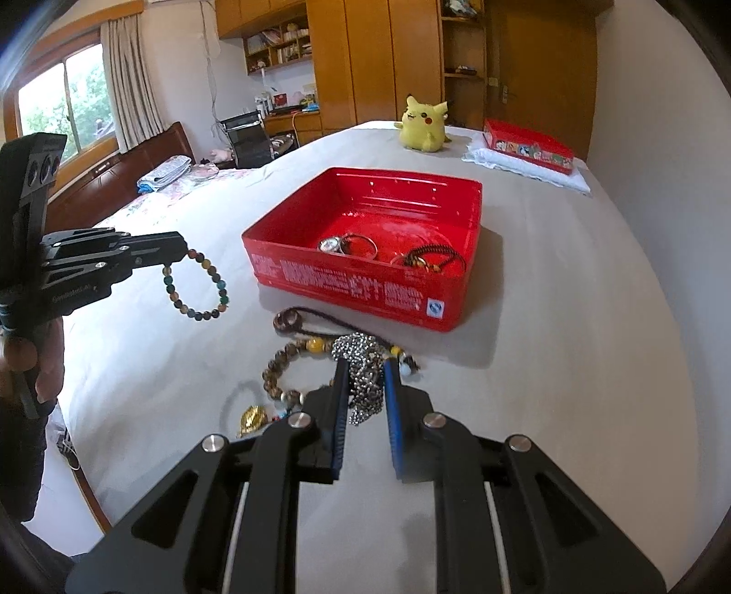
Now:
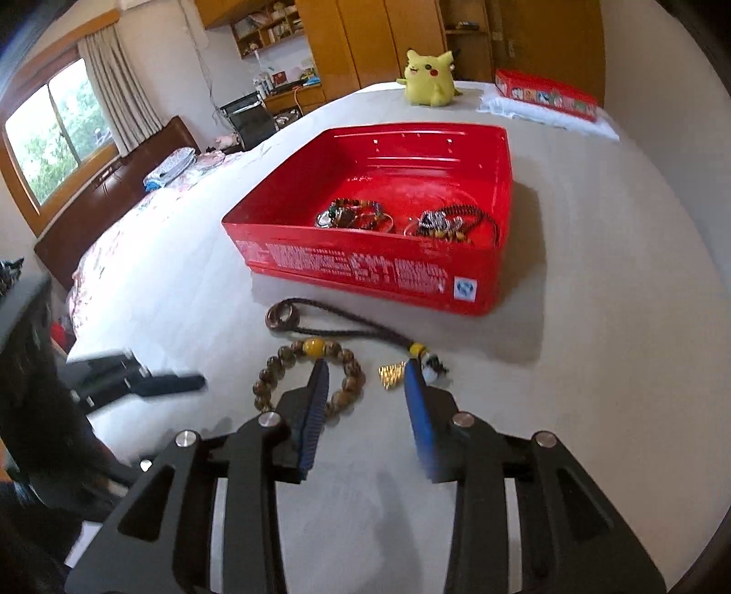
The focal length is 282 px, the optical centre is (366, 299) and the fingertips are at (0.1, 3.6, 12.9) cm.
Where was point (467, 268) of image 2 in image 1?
[438, 292]
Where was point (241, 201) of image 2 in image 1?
[259, 221]
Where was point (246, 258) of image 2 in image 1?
[257, 270]
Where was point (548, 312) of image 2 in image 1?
[502, 331]
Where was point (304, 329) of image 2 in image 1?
[307, 331]
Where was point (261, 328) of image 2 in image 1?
[268, 328]
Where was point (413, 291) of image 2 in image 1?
[395, 308]
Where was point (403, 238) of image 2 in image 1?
[391, 266]
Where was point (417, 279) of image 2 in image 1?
[400, 299]
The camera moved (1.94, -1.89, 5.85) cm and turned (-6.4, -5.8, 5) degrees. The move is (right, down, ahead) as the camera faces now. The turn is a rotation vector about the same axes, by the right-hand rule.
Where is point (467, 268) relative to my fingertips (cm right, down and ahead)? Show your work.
In image 1: (438, 292)
Lens distortion: too large to triangulate
Depth by eye ~ 16.1 cm
Right of the camera ~ 6.1 cm
Down from the camera ~ -1.9 cm
From the fingertips = (right, down, depth) - fingertips = (6.1, -1.9, 16.1) - (0.1, 3.6, 12.9) = (6.0, -5.5, 3.2) cm
Would closing now pinch that exact spot? no
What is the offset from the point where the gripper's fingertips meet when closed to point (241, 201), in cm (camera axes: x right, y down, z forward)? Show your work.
In image 1: (259, 221)
Lens distortion: too large to triangulate
Depth by eye ~ 25.4 cm
Right of the camera ~ -12.7 cm
Down from the camera ~ -10.1 cm
From the fingertips = (right, down, depth) - fingertips = (-12.7, -10.1, 25.4) - (0.1, 3.6, 12.9) = (-12.8, -13.7, 12.5) cm
Would closing now pinch that exact spot? no
